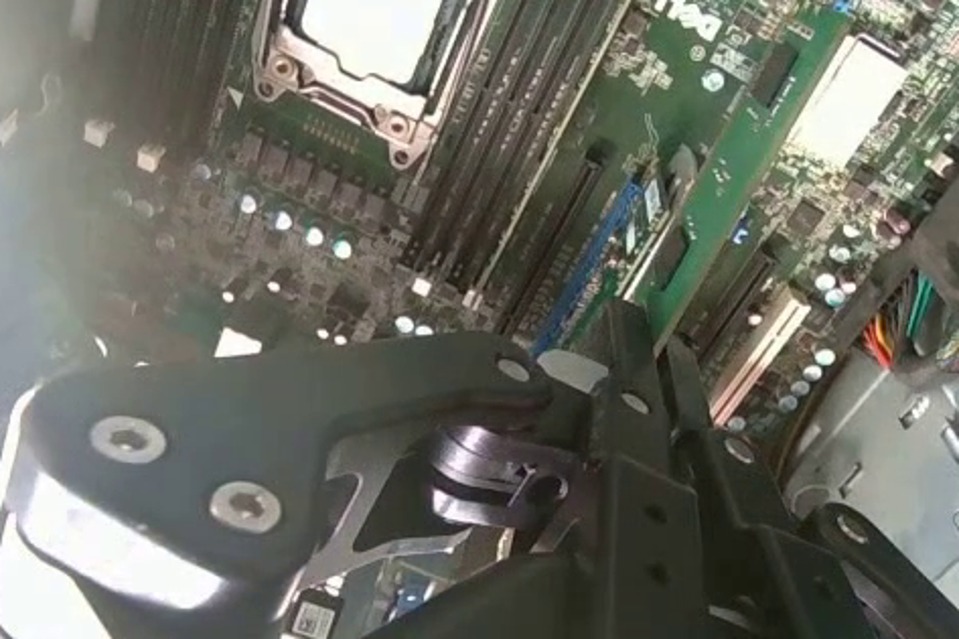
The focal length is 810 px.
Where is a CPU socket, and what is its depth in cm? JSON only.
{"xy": [376, 13], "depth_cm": 28.5}
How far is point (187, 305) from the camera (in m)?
0.355
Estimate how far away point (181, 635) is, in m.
0.071
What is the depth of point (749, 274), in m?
0.332
